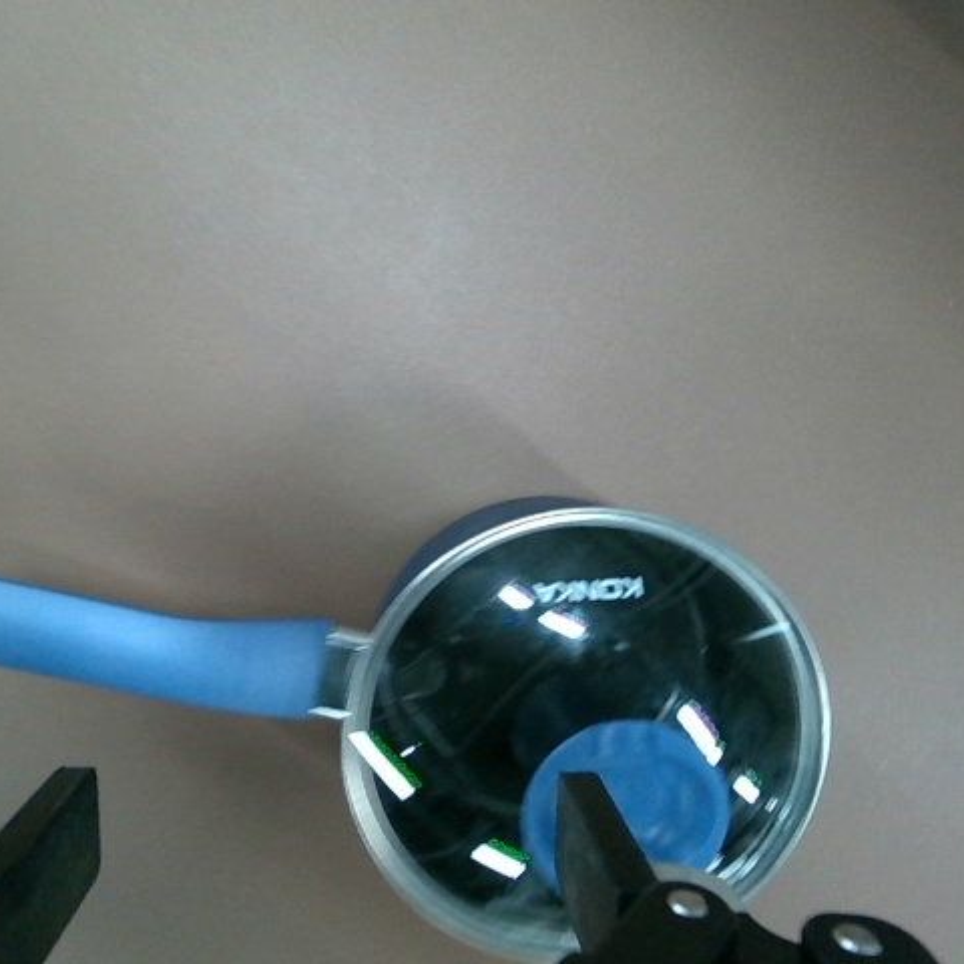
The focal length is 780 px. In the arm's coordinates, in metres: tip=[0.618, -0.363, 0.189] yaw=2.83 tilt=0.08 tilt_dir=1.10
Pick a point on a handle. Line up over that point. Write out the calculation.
Handle: pixel (246, 667)
Going straight down, the gripper lands at: (362, 556)
Error right in the picture ~ -0.039 m
Error up in the picture ~ -0.017 m
Picture right, in the arm's axes = (cos(yaw), sin(yaw)) = (cos(2.83), sin(2.83)) = (-0.952, 0.307)
Picture up, in the arm's axes = (-sin(yaw), cos(yaw)) = (-0.307, -0.952)
Move = error right * picture right + error up * picture up = -0.039 * (-0.952, 0.307) + (-0.017) * (-0.307, -0.952) = (0.042, 0.004) m
Goal = tip + move = (0.618, -0.363) + (0.042, 0.004) = (0.660, -0.359) m
Distance to move = sqrt(0.042**2 + 0.004**2) = 0.042 m
Lined up before moving (within 0.02 m)? 0.042 >= 0.02, so no
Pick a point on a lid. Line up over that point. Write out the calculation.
Lid: pixel (571, 623)
Going straight down, the gripper lands at: (362, 556)
Error right in the picture ~ 0.074 m
Error up in the picture ~ -0.002 m
Picture right, in the arm's axes = (cos(yaw), sin(yaw)) = (cos(2.83), sin(2.83)) = (-0.952, 0.307)
Picture up, in the arm's axes = (-sin(yaw), cos(yaw)) = (-0.307, -0.952)
Move = error right * picture right + error up * picture up = 0.074 * (-0.952, 0.307) + (-0.002) * (-0.307, -0.952) = (-0.070, 0.025) m
Goal = tip + move = (0.618, -0.363) + (-0.070, 0.025) = (0.548, -0.338) m
Distance to move = sqrt((-0.070)**2 + 0.025**2) = 0.074 m
Lined up before moving (within 0.02 m)? 0.074 >= 0.02, so no
